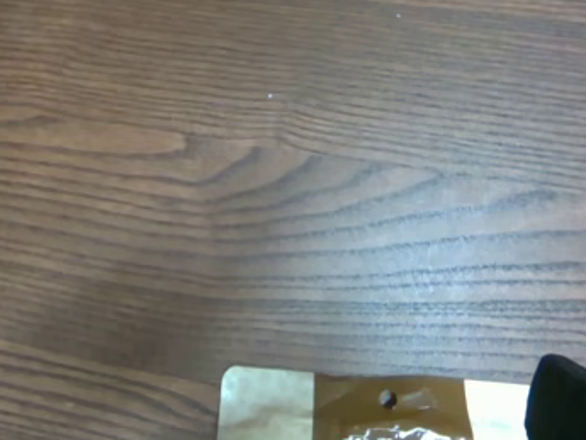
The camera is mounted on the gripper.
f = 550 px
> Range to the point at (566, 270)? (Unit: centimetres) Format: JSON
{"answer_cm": 28.0}
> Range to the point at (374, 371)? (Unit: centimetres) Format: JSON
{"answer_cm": 27.2}
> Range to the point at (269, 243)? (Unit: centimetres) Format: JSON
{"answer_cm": 27.9}
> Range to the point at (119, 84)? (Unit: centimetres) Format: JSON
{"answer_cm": 29.0}
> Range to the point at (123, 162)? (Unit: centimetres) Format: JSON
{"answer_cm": 28.4}
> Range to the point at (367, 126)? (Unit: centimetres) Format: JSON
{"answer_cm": 28.8}
